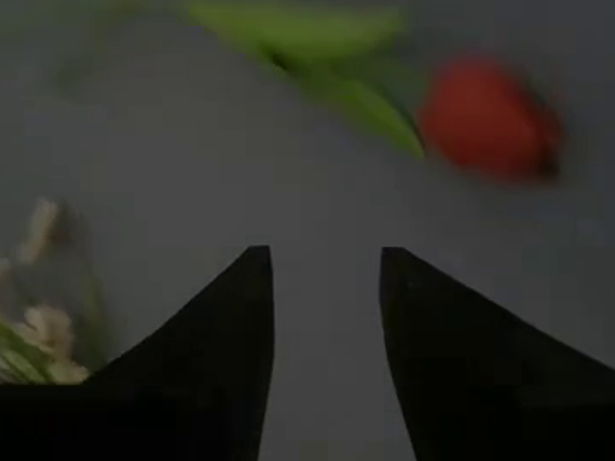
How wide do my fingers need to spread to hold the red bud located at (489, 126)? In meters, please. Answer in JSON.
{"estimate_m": 0.030}
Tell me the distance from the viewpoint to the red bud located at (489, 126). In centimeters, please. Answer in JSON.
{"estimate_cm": 17.2}
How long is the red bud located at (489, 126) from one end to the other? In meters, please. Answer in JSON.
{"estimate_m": 0.049}
